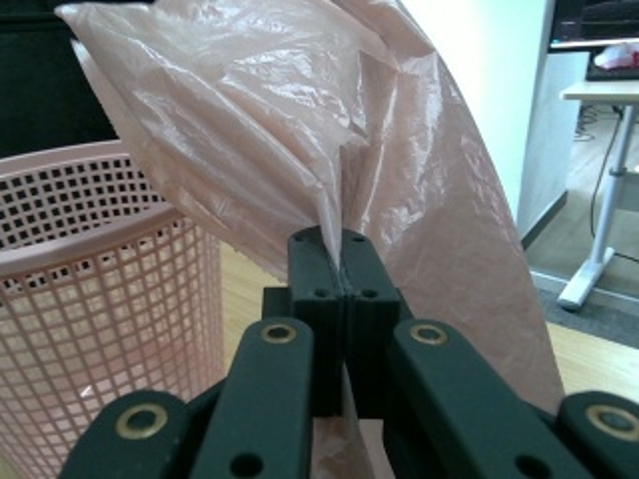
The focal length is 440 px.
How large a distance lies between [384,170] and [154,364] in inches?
8.81

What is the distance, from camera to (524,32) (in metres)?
1.516

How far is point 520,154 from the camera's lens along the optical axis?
168.4 cm

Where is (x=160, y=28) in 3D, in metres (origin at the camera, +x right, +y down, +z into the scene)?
(-0.060, -0.079, 0.158)

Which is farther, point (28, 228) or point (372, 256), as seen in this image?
point (28, 228)

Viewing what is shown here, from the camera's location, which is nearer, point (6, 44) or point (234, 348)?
point (234, 348)

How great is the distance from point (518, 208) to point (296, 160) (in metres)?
1.819

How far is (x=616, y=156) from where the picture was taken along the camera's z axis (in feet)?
5.190

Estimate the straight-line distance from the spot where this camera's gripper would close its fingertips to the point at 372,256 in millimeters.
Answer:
20

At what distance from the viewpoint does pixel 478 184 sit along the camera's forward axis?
169 millimetres

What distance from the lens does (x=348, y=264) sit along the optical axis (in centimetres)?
9.3

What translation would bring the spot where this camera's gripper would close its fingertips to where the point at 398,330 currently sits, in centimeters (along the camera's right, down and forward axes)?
(1.3, 0.9, -3.9)

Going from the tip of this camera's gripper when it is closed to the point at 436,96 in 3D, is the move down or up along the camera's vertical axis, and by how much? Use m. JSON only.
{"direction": "up", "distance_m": 0.062}

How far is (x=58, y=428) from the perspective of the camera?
0.869 ft

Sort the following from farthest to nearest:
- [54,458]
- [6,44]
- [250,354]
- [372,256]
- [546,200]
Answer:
[546,200] > [6,44] > [54,458] > [372,256] > [250,354]

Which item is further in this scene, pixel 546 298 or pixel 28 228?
pixel 546 298

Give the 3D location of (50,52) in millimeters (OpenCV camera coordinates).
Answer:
(-757, -527, 1163)

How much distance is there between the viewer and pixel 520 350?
0.553 feet

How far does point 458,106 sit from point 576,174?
296.6cm

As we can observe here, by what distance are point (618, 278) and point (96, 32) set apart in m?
1.989

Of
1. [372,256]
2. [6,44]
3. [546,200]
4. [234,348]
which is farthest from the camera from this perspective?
[546,200]

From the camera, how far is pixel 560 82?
1.766 m

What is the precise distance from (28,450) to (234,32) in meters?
0.300

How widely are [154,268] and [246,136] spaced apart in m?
0.161

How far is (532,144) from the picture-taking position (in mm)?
1708

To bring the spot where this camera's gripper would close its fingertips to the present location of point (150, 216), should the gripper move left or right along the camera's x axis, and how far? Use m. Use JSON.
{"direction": "left", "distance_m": 0.094}

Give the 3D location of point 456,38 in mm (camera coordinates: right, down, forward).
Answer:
(496, -733, 1616)
